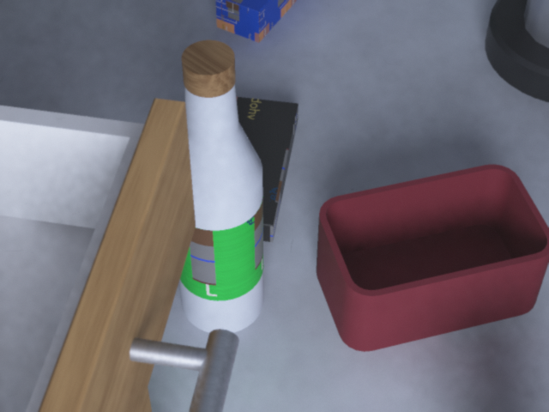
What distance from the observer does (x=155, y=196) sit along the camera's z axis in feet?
1.193

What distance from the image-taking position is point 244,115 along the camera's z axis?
2.816 ft

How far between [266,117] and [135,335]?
511 mm

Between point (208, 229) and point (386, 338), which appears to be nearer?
point (208, 229)

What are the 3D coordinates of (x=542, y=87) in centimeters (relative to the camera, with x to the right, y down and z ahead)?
(22.7, -10.0, 88.6)

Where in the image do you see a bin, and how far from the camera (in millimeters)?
(429, 246), 790 millimeters

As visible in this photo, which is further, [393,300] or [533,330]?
[533,330]

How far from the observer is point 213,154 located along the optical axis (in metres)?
0.620

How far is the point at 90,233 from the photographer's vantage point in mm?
441

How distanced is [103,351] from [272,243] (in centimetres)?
47.7

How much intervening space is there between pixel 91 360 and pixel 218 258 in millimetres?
362

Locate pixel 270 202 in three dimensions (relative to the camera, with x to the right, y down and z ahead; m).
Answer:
(-0.003, -0.003, 0.796)

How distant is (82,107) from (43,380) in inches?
23.28

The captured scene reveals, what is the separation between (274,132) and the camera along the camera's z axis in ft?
2.773

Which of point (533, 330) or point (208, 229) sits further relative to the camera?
point (533, 330)

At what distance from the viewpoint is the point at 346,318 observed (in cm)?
71.5

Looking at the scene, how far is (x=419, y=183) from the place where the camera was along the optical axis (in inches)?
29.45

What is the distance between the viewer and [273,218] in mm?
785
